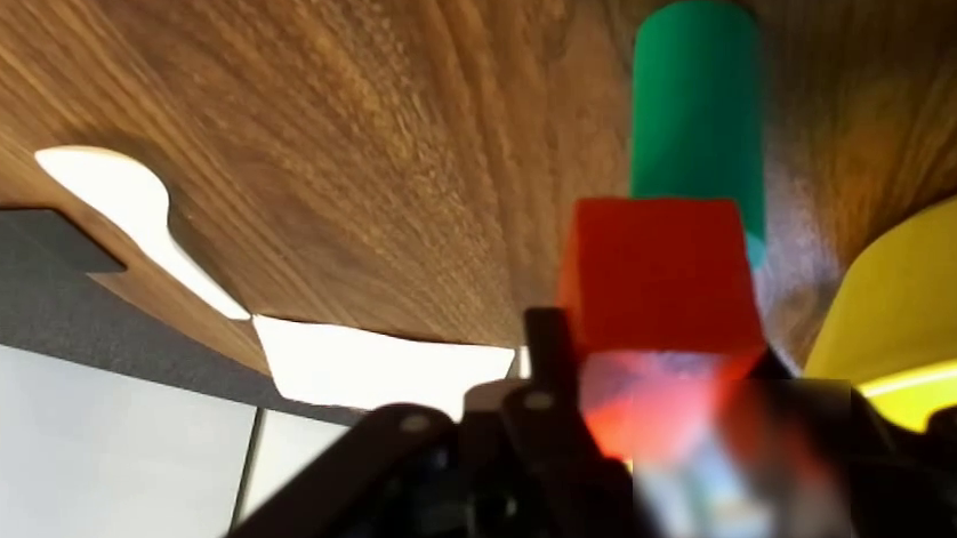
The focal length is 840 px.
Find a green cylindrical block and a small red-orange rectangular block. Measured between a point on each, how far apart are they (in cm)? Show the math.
Green cylindrical block: pixel (697, 49), depth ≈ 18.5 cm
Small red-orange rectangular block: pixel (656, 291), depth ≈ 13.7 cm
Difference in the image plane ≈ 5.6 cm
Depth difference = 18.5 − 13.7 = 4.8 cm
Straight-line distance = √(difference in the image plane² + depth difference²) = √(5.6² + 4.8²) = 7.4 cm
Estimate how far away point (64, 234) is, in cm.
33.5
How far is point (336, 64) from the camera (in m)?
0.23
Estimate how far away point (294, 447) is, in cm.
173.9
